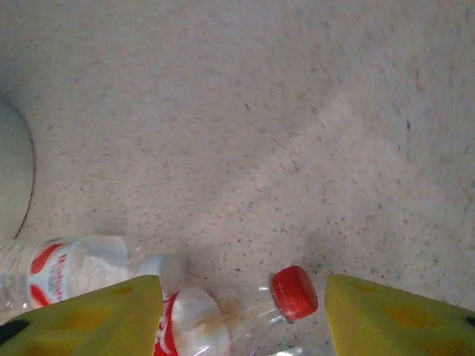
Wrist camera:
> Which of the round red cap located at [294, 292] or the red-capped bottle located at [203, 322] does not have the other one to its left, from the camera's view? Answer in JSON.
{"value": "the red-capped bottle"}
> If the red-capped bottle located at [203, 322] were exchanged with the round red cap located at [294, 292], would the red-capped bottle located at [203, 322] have to travel leftward in the camera's view? Answer in JSON.
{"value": "no"}
